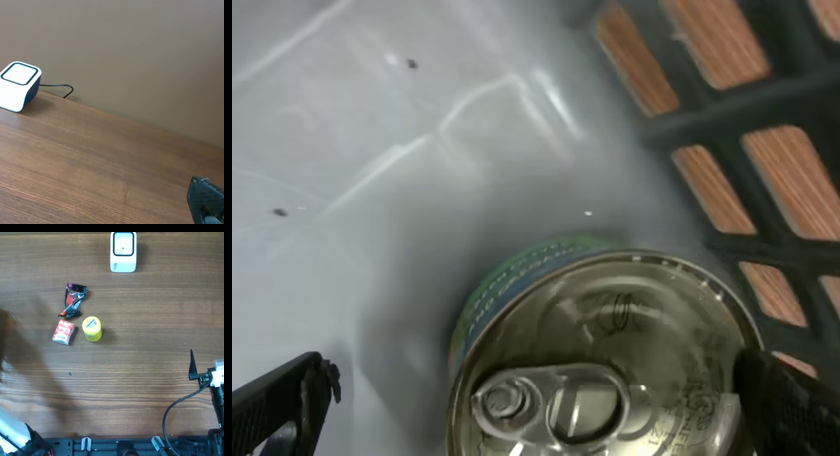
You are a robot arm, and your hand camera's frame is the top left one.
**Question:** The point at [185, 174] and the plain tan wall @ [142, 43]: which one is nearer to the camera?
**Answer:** point at [185, 174]

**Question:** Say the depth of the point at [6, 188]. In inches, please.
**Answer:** 11.1

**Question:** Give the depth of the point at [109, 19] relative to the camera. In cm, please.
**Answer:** 54.7

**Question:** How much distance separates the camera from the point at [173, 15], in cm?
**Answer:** 54.1

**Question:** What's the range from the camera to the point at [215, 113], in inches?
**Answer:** 25.4

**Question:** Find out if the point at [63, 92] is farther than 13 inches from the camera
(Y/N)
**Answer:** Y

